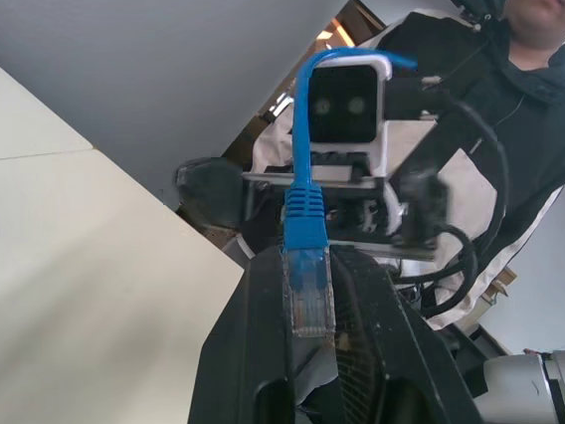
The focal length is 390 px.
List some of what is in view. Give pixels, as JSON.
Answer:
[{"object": "clear plug", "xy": [308, 296]}]

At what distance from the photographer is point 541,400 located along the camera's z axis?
28.2 cm

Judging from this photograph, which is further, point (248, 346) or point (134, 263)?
point (134, 263)

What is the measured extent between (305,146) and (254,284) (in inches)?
2.31

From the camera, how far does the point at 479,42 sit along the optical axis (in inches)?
31.08

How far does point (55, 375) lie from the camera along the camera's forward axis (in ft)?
0.924

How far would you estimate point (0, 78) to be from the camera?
54.6 cm

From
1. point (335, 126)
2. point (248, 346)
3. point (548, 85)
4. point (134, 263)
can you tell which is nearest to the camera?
point (248, 346)

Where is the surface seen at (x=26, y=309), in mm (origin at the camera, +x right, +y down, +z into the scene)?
(-206, 78, 306)

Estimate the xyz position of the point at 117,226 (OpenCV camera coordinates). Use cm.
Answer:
(-20.6, 1.8, 48.5)

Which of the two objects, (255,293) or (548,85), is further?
(548,85)

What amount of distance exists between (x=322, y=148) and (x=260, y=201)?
0.042 meters

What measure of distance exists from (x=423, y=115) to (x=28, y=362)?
30.7 cm

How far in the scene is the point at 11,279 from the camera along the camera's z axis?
0.315m

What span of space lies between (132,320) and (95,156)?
1.015ft

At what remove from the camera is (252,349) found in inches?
2.45

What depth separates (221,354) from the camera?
6.4 cm

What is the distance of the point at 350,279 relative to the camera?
7.8 cm
